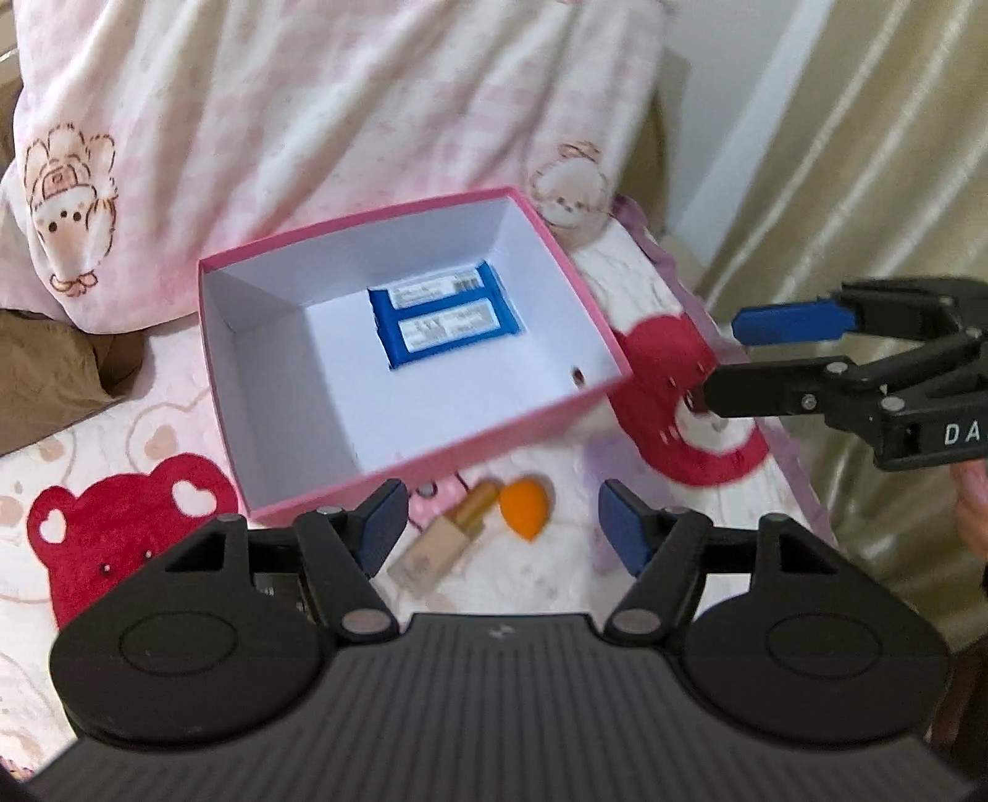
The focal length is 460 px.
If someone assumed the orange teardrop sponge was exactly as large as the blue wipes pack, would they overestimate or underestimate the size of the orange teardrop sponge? Overestimate
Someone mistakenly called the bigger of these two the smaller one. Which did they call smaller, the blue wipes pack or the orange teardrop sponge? The blue wipes pack
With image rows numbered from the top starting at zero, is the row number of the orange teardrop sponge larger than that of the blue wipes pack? Yes
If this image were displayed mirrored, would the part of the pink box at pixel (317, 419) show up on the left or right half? Right
